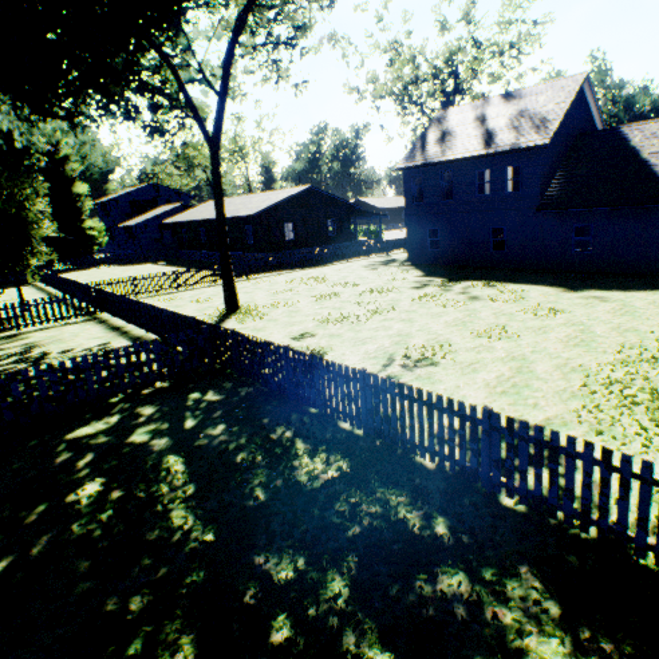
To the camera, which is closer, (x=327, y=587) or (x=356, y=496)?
(x=327, y=587)

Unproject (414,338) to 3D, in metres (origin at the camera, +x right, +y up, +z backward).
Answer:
(2.76, -0.26, -13.59)

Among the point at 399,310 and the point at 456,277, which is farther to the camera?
the point at 456,277

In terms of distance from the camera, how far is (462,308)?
16.8 metres

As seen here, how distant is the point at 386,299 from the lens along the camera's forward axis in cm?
1980

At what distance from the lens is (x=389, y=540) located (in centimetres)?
548

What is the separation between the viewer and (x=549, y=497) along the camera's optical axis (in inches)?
211

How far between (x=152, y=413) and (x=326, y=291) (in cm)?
1427

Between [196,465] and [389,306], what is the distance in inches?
480

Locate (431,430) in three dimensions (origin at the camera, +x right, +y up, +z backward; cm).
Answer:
(162, -158, -671)

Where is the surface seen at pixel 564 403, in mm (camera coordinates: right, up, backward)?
(4761, -1496, -8400)

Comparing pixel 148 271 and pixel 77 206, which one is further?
pixel 77 206

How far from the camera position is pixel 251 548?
5663 mm

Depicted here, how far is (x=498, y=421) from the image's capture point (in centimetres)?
569

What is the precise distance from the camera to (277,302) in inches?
824

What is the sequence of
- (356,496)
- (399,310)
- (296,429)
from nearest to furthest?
1. (356,496)
2. (296,429)
3. (399,310)

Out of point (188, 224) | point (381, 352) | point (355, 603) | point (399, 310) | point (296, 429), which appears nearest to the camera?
point (355, 603)

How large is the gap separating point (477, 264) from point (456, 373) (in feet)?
62.3

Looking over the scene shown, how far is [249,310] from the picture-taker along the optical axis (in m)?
20.0

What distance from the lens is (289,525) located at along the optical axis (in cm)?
599

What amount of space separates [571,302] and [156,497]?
15.7m

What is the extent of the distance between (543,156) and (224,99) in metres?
17.2

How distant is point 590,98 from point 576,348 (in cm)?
2304
